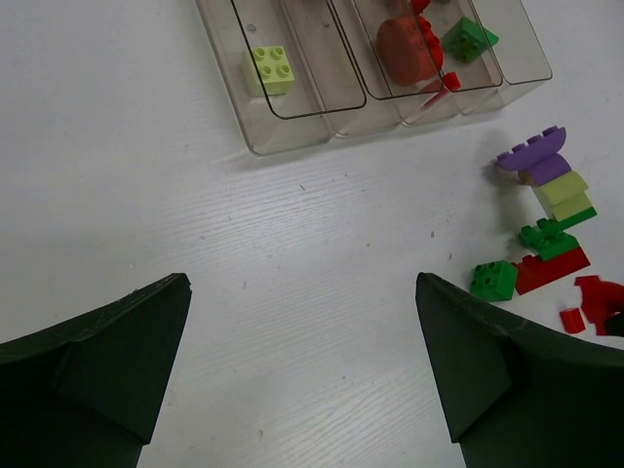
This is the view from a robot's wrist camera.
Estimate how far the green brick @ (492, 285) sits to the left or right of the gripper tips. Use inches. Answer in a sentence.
Laterally, the green brick @ (492, 285) lies away from the gripper tips by 6.4 inches to the right.

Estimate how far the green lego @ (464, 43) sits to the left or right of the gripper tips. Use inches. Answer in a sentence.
Laterally, the green lego @ (464, 43) lies away from the gripper tips by 6.5 inches to the right.

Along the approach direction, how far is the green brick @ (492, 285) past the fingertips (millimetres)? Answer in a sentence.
Measured along the approach axis, the fingertips are short of the green brick @ (492, 285) by 97 millimetres.

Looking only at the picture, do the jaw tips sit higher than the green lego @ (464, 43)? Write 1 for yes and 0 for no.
0.

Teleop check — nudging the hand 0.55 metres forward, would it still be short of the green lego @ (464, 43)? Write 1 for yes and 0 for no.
0

